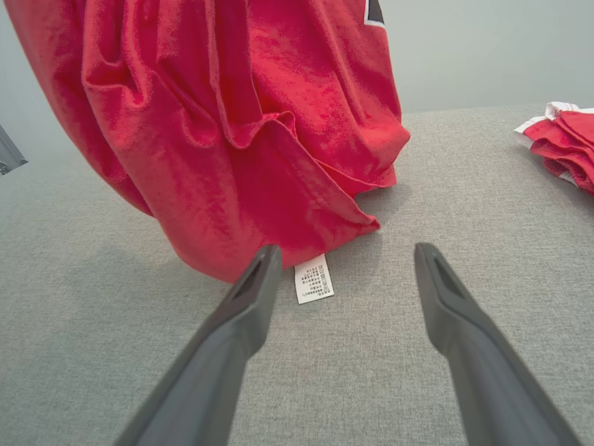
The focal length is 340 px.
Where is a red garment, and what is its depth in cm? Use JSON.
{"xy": [218, 87], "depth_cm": 14.9}
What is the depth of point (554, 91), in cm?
71.6
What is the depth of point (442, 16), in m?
0.654
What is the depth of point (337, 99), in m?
0.216
